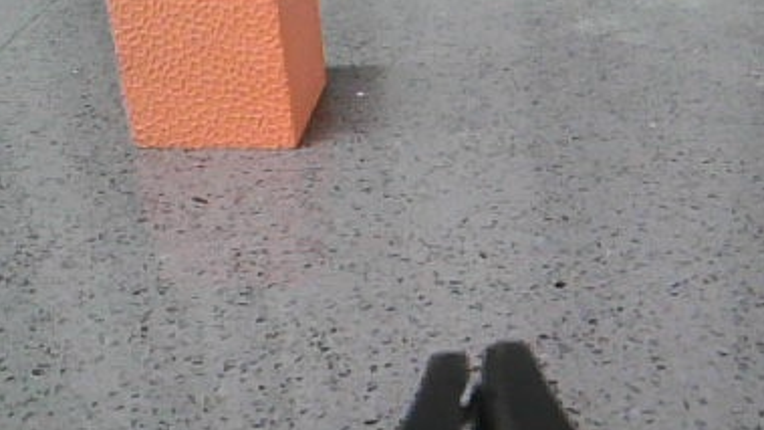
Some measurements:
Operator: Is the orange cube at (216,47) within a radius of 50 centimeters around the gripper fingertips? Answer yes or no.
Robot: yes
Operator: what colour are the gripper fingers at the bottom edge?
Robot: black
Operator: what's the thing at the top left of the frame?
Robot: a textured block
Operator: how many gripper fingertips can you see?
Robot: There are two gripper fingertips in view.
